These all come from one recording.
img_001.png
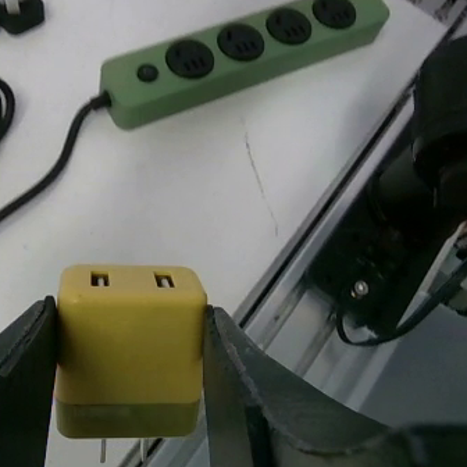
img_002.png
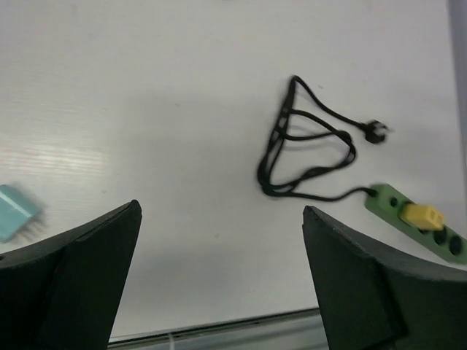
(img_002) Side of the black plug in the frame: right.
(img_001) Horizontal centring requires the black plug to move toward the right.
